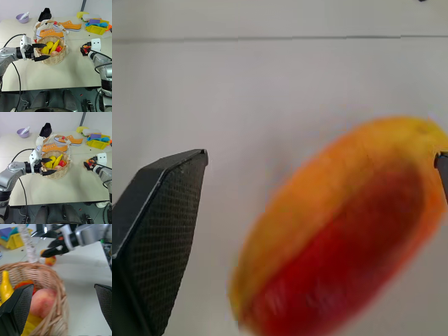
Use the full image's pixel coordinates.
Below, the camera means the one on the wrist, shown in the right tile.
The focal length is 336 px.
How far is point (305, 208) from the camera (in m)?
0.105
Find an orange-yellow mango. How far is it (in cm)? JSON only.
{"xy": [347, 225], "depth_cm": 10.0}
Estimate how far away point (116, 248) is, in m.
0.057
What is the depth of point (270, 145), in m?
0.161
